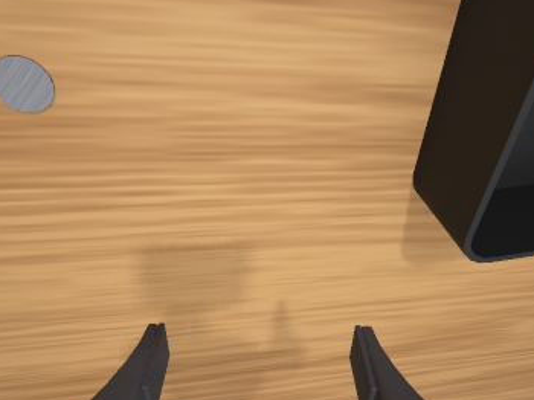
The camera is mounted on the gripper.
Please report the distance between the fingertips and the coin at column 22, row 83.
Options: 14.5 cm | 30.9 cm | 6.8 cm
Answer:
14.5 cm
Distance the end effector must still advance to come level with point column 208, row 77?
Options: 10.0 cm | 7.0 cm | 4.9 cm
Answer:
10.0 cm
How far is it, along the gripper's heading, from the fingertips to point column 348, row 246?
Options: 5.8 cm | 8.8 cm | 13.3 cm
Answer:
13.3 cm
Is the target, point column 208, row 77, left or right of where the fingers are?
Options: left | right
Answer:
left
